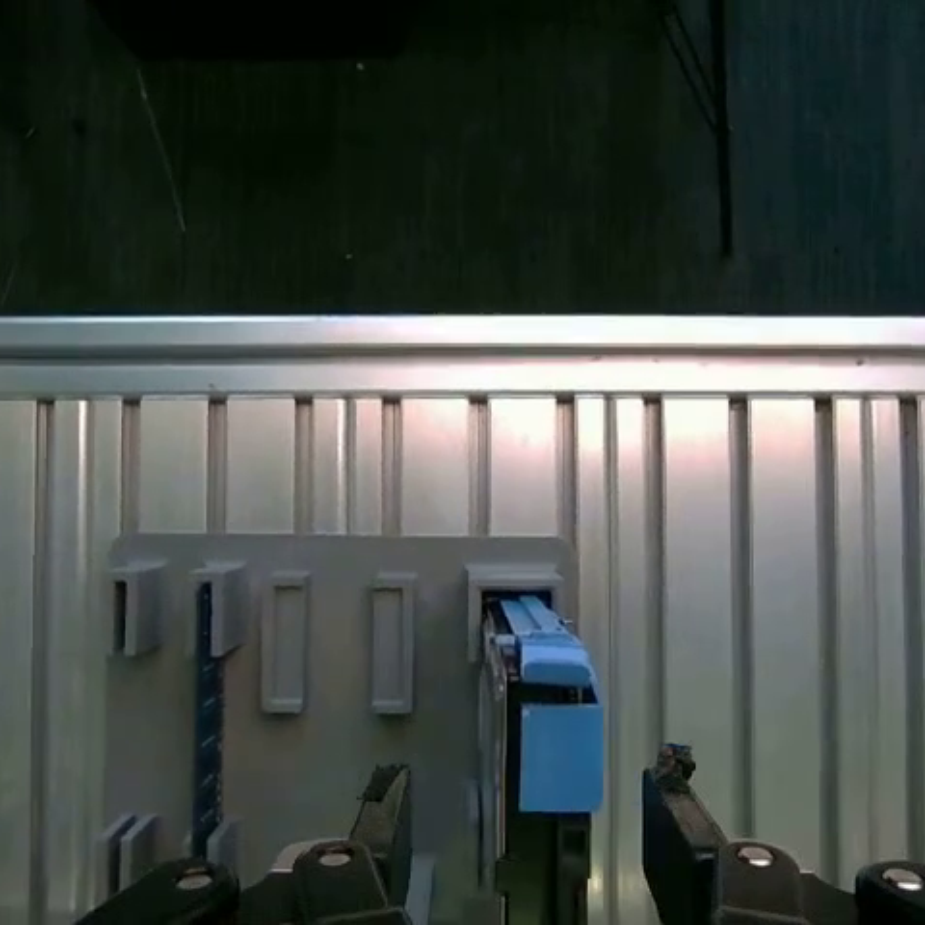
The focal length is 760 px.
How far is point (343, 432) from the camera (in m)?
0.348
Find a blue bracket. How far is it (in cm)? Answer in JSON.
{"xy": [563, 731], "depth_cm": 18.6}
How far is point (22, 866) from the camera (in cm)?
33.7
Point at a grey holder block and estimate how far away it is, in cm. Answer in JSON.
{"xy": [392, 598], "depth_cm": 32.9}
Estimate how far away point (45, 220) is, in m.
1.184
